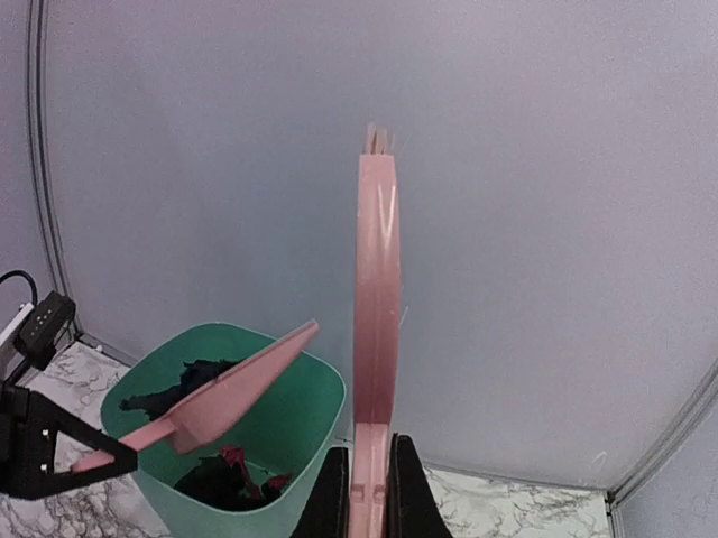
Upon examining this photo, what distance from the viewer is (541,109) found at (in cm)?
34.9

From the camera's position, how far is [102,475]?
182 millimetres

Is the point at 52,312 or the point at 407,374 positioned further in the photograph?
the point at 407,374

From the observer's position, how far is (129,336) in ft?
2.222

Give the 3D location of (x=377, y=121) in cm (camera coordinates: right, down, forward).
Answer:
(3.1, -15.8, 40.2)

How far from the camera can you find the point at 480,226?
1.378ft

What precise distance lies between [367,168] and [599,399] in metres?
0.567

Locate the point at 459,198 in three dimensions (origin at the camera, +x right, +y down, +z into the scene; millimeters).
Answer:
(122, -75, 414)

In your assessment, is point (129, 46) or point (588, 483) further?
point (588, 483)

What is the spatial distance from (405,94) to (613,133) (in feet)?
0.767

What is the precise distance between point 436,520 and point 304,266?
0.450 m

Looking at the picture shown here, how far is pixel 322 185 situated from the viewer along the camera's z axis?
0.450 meters

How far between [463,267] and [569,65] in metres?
0.262

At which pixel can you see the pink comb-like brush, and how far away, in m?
(376, 293), 0.079 m

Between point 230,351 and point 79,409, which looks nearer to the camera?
point 230,351

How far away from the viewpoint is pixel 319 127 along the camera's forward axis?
0.421 metres

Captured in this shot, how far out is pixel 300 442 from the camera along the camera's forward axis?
47.9 centimetres

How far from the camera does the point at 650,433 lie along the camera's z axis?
46.7cm
